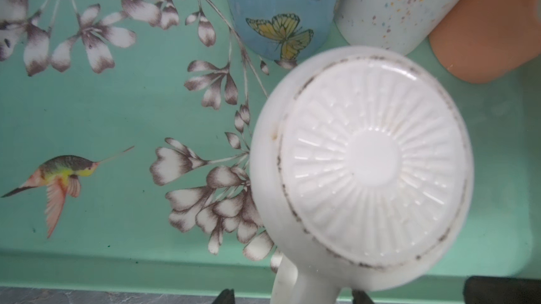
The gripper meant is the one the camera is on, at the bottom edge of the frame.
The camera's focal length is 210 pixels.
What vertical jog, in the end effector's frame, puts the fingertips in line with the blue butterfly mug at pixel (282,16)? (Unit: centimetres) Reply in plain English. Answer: Shift 11.3 centimetres up.
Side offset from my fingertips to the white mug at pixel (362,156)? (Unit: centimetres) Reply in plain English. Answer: Should be 2.5 centimetres right.
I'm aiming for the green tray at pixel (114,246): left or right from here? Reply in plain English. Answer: I'm going with left.
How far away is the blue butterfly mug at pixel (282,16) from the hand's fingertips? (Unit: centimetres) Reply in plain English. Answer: The gap is 15.1 centimetres.
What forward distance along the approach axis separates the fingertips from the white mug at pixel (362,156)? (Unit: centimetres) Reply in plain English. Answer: Looks like 1.1 centimetres.
